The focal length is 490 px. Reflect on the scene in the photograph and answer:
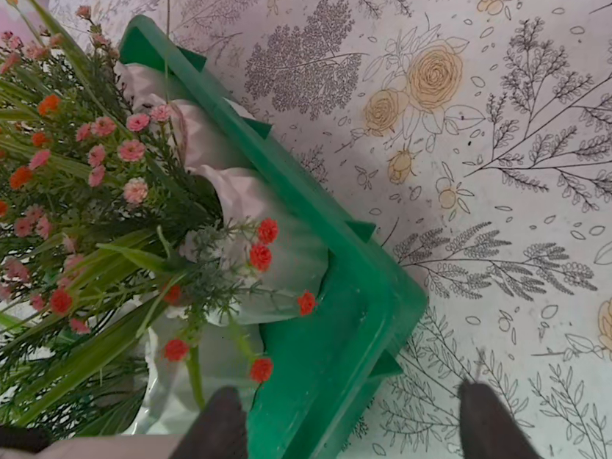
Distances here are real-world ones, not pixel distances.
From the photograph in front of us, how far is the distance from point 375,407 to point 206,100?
211 mm

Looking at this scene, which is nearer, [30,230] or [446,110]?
[30,230]

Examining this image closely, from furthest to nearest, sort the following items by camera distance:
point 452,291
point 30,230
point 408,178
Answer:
point 408,178, point 452,291, point 30,230

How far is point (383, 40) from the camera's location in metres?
0.32

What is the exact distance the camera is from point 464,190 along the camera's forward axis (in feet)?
0.89

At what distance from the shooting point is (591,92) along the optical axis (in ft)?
0.74

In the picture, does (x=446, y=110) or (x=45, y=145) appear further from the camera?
(x=446, y=110)

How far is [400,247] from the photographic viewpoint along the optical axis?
0.975 ft

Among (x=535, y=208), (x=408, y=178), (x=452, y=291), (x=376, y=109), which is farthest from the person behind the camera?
(x=376, y=109)

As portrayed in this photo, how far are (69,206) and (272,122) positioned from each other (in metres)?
0.20

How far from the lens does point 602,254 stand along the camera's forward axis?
0.22 meters

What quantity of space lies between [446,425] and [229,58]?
1.081 ft

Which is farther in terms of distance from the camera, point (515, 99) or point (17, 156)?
point (515, 99)

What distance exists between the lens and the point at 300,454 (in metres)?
0.26

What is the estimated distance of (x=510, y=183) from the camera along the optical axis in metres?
0.25

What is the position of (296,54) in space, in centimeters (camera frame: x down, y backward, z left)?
(-13.1, -38.0, 0.7)

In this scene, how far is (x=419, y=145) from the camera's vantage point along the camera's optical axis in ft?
0.96

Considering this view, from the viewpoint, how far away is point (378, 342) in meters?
0.23

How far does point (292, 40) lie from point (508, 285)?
0.24 metres

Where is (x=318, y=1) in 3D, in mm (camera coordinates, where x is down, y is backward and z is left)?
(-169, -369, -10)

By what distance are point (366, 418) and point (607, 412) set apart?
13.2cm

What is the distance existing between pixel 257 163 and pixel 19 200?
117 mm

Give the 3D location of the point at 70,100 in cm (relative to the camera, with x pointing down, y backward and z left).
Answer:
(-5.7, -23.3, 10.9)
